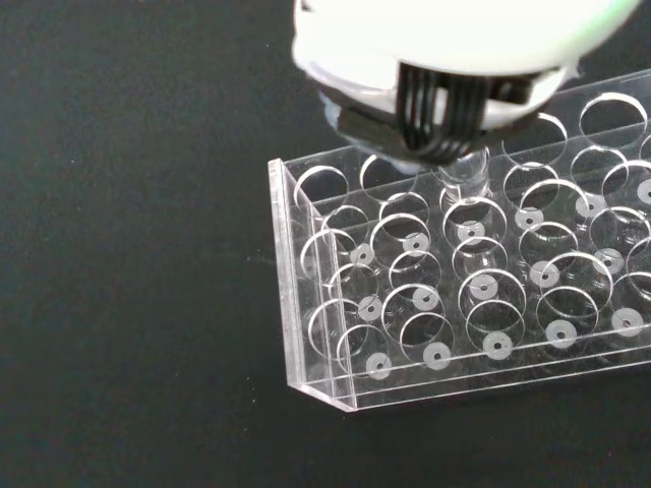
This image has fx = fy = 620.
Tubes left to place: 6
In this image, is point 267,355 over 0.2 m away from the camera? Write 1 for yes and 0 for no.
1

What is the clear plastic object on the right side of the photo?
A test tube rack

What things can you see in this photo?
A clear plastic tube rack on a dark surface, with part of a white and black gripper above it.

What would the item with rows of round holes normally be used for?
Holding test tubes upright

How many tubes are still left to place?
There are 6 tubes left to place.

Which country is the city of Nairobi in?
Kenya

